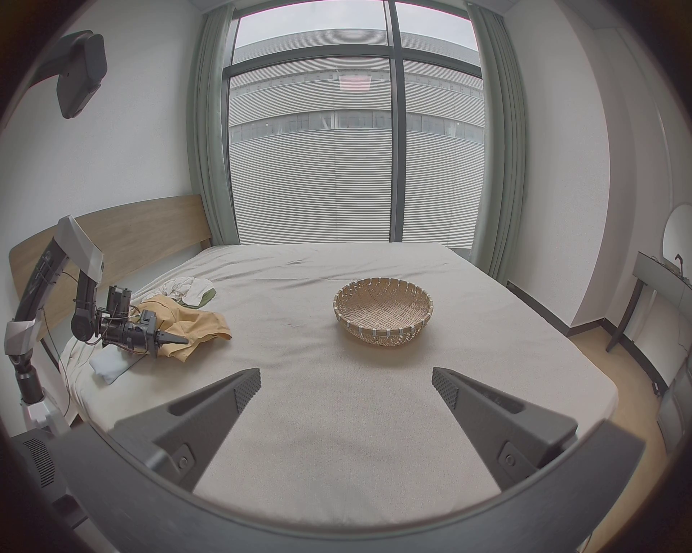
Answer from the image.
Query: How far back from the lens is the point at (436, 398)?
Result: 29.6 centimetres
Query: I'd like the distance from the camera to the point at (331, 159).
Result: 132.3 centimetres
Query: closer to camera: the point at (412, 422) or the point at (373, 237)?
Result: the point at (412, 422)
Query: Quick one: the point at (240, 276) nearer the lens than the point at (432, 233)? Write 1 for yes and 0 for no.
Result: 1
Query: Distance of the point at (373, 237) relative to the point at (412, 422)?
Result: 142.9 centimetres
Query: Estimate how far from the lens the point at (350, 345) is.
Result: 44.6 centimetres
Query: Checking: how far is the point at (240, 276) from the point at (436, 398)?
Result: 92.2 centimetres
